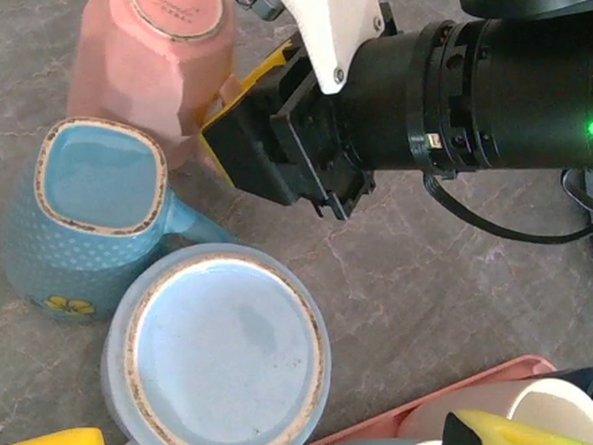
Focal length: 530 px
1. If this photo were flipped vertically, which side of the pink mug at 154,60 would the white mug at 555,406 appear on, left or right?
Right.
2. If the white mug at 555,406 were shoved straight away from the pink mug at 154,60, which way would it slide in the camera's view, right or left?
Right.
